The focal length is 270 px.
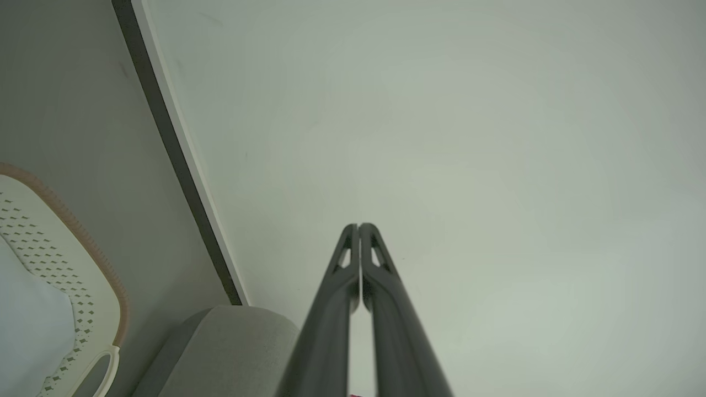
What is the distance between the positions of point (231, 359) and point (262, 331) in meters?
0.086

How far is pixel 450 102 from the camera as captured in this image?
57.5cm

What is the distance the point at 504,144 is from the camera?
0.617 metres

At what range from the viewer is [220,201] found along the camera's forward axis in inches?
29.36

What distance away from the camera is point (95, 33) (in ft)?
1.531

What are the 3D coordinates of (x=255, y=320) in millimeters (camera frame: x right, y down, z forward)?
(-240, 266, 652)

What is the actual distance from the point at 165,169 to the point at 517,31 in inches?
32.89

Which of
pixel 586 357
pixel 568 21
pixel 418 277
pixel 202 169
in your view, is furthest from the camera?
pixel 586 357

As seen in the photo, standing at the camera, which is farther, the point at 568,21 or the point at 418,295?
the point at 418,295

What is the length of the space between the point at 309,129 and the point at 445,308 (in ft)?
2.465

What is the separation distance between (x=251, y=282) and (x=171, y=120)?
556 millimetres

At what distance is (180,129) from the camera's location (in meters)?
0.625

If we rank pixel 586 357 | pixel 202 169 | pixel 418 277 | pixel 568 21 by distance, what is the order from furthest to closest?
pixel 586 357 → pixel 418 277 → pixel 202 169 → pixel 568 21

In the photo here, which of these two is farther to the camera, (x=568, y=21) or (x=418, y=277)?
(x=418, y=277)

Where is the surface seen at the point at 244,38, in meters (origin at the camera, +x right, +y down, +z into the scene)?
(-0.218, -0.348, 0.528)

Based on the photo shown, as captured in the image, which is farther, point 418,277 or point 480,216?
point 418,277

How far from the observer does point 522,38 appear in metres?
0.502

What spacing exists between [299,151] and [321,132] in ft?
0.243

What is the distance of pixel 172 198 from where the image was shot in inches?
27.12

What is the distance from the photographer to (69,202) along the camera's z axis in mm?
438

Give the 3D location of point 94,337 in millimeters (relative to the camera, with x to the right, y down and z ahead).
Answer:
(-377, 183, 371)

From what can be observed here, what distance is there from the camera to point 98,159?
490 millimetres

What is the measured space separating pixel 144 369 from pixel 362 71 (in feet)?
2.707
